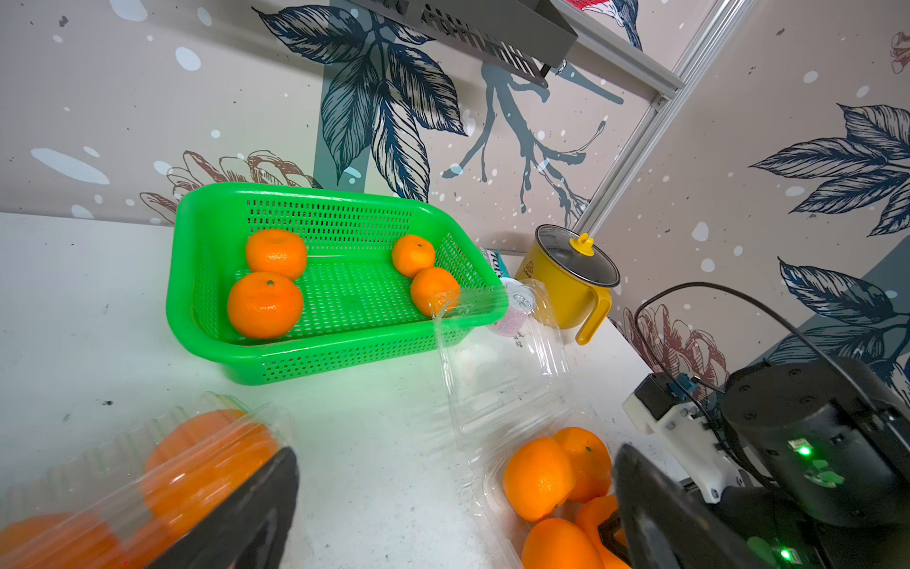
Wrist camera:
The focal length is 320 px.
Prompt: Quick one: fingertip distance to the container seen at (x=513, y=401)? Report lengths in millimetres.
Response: 381 mm

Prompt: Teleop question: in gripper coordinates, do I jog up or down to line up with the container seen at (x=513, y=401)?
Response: down

